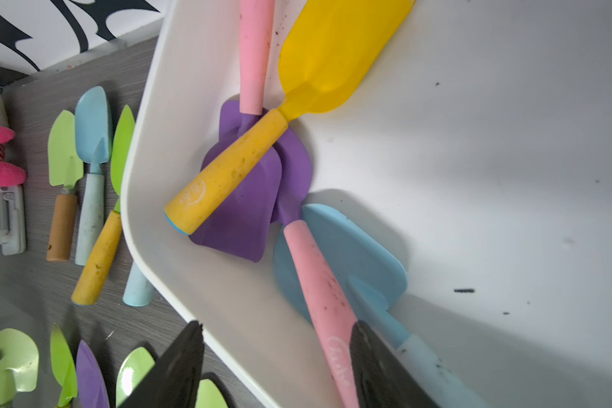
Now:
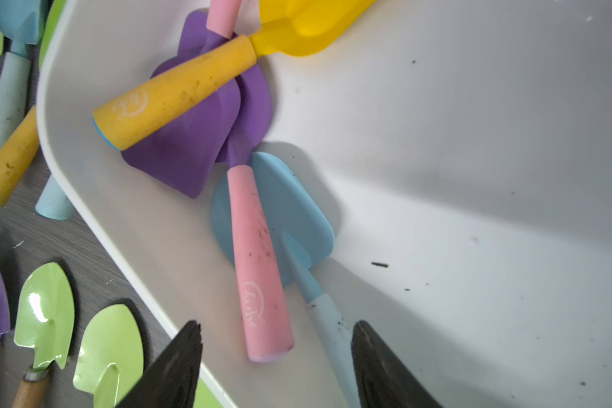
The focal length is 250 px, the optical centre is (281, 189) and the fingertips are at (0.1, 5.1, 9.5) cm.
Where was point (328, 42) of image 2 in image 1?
[350, 91]
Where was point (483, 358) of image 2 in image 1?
out of view
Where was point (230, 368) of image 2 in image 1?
out of view
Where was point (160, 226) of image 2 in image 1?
[233, 295]
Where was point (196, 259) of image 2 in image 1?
[272, 322]
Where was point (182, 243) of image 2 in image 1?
[256, 308]
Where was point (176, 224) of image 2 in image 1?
[246, 290]
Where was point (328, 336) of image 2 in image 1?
[430, 382]
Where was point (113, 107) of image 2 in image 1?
[180, 200]
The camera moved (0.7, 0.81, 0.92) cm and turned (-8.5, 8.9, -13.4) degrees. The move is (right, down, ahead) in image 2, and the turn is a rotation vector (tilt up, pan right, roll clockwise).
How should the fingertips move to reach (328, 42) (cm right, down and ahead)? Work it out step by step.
Match in image 1: (350, 91)
Lens distortion: small, but non-square pixels can throw off triangulation
Depth by eye ≈ 14.6 cm
Right of the camera ≈ 2.8 cm
Down from the camera ≈ -8.0 cm
Offset = (right, down, depth) − fingertips = (2.8, -8.0, 14.6) − (0.1, 5.1, 9.5) = (2.7, -13.1, 5.1) cm
Would closing now pinch that exact spot? no
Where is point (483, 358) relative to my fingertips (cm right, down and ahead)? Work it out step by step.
Match in image 1: out of view, so can't triangulate
Depth by eye ≈ 13.7 cm
Right of the camera ≈ 11.2 cm
Down from the camera ≈ 8.6 cm
Offset = (right, down, depth) − fingertips = (11.2, 8.6, 13.7) − (0.1, 5.1, 9.5) = (11.1, 3.5, 4.2) cm
Would closing now pinch that exact spot? no
